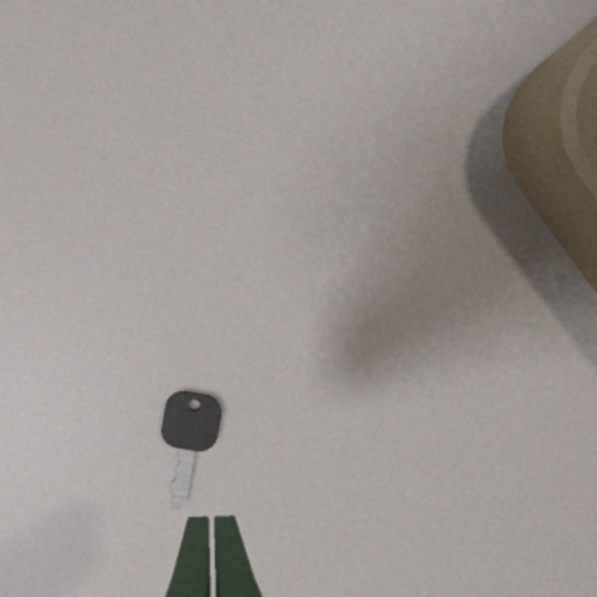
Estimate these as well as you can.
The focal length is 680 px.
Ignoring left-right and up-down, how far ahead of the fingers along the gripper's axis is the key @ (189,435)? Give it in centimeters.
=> 9.7 centimeters.
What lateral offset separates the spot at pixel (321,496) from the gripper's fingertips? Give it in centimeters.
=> Right by 3.9 centimeters.
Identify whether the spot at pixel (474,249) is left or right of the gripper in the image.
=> Right.
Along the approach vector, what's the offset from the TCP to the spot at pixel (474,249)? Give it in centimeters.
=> 10.2 centimeters.
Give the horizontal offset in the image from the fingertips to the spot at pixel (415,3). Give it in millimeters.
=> Right by 66 millimeters.
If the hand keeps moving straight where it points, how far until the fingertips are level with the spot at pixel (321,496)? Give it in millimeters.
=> 100 millimeters.
